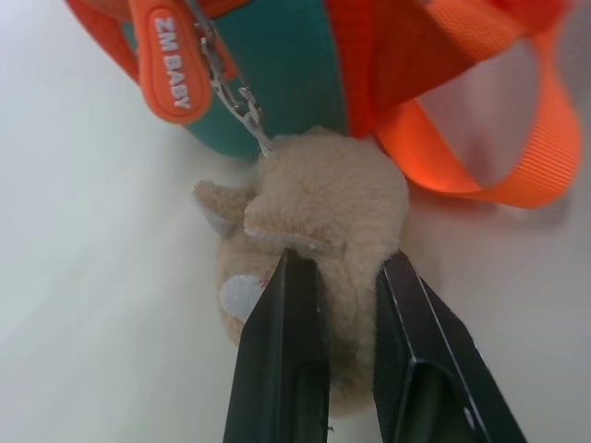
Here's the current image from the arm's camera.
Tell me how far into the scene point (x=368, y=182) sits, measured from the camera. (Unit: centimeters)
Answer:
8.7 cm
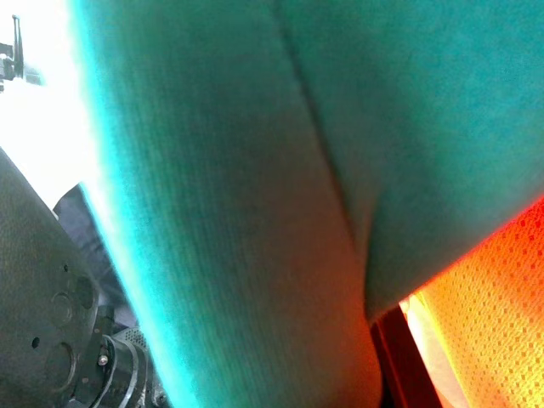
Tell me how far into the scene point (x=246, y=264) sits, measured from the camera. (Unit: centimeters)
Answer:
5.7 cm
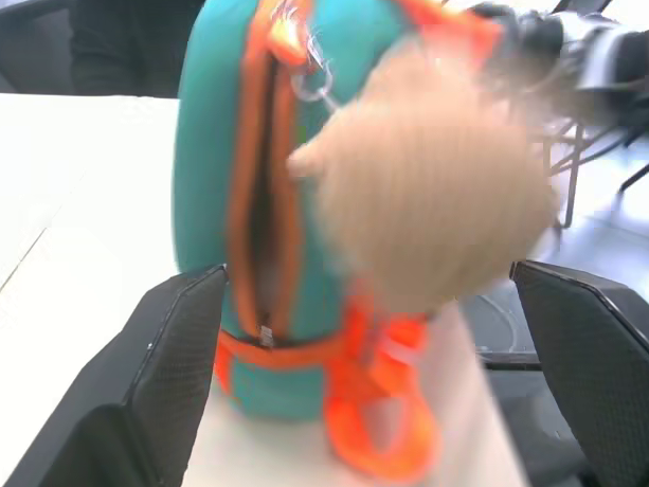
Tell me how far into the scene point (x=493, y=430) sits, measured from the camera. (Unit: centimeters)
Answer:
29.0 cm
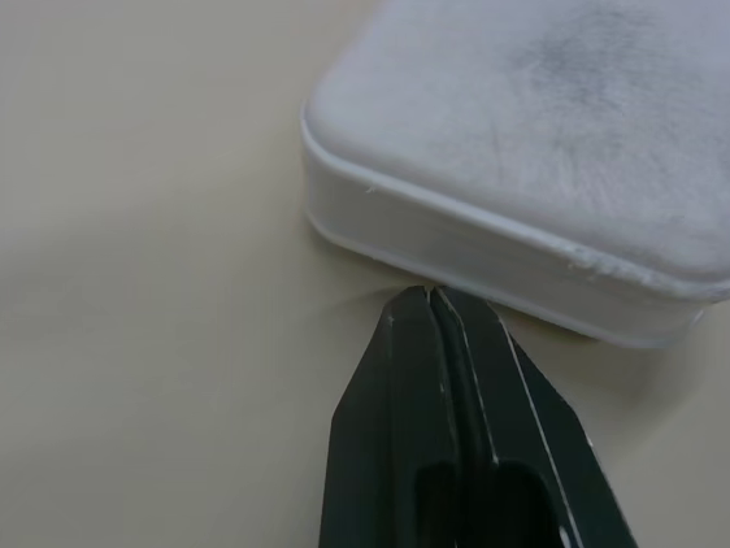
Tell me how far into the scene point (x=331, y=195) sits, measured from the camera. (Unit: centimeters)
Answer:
9.4 cm
